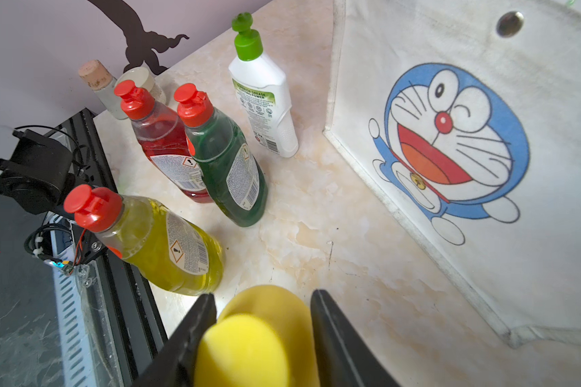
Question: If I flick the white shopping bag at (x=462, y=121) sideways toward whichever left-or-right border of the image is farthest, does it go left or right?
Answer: left

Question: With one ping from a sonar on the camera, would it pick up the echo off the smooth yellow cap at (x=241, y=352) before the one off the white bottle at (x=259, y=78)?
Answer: yes

